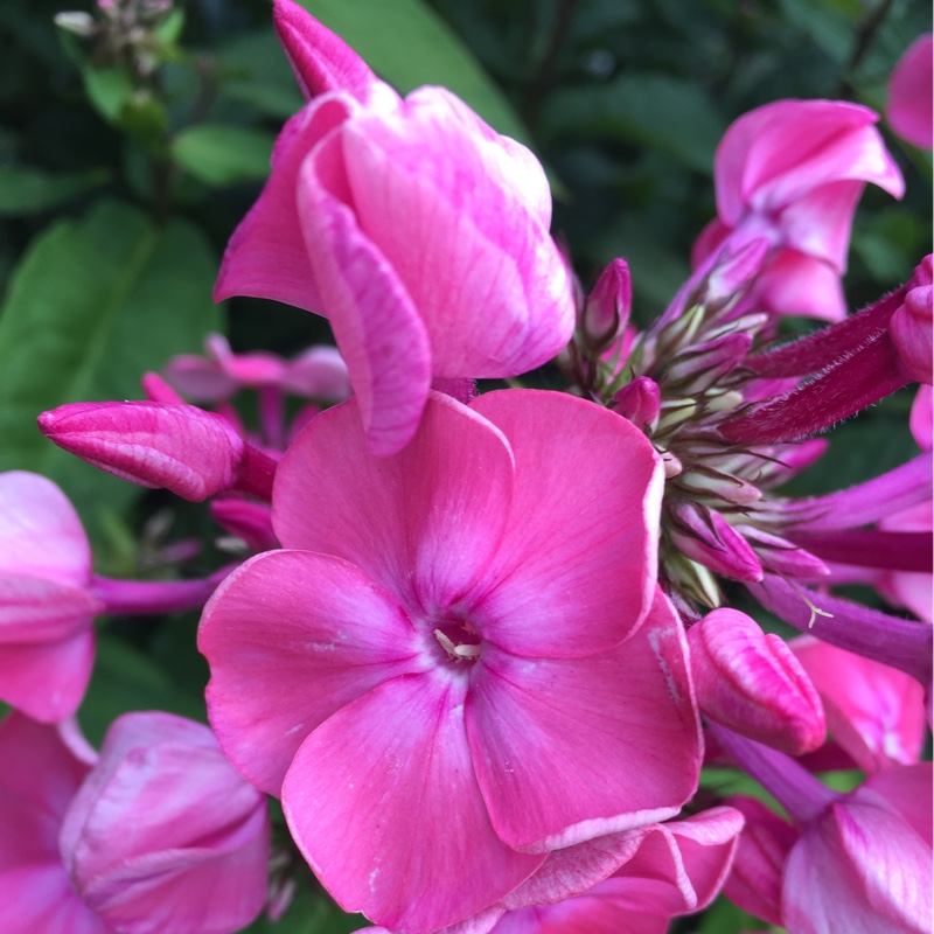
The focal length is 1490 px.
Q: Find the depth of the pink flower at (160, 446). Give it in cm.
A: 8.2 centimetres.
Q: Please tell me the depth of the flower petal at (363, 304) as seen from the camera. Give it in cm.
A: 7.2 centimetres.
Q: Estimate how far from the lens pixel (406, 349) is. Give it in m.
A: 0.073 metres.
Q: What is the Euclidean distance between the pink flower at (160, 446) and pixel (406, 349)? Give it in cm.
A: 1.7 centimetres.
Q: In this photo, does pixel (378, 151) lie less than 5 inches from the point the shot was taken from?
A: Yes.
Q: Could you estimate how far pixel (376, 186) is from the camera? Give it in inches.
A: 2.8 inches.
